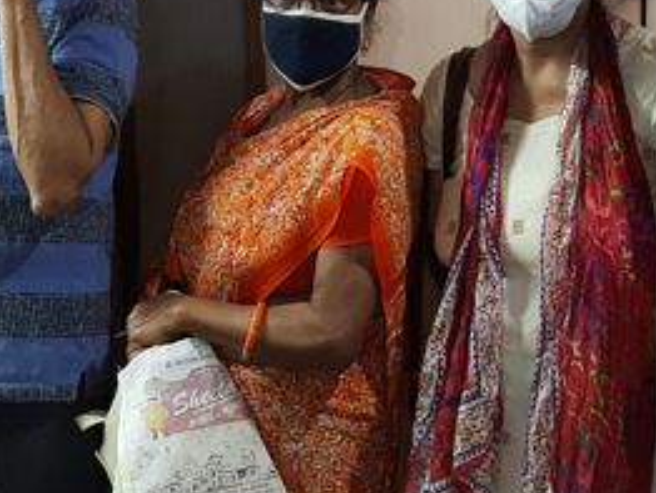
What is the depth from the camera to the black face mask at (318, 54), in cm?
156.5
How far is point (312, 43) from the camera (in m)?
1.515
